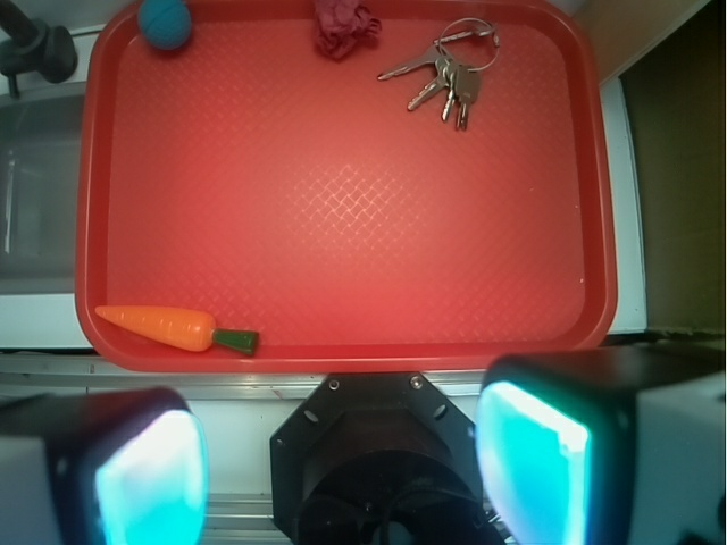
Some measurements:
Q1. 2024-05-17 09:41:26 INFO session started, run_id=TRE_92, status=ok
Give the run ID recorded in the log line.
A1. TRE_92

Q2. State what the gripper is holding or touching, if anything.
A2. The gripper doesn't appear to be holding or touching anything.

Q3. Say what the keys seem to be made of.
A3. The keys seem to be made of metal.

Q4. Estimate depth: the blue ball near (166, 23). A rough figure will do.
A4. 283 millimeters

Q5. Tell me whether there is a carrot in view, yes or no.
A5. Yes, there is.

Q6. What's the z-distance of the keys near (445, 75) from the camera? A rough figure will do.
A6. 301 millimeters

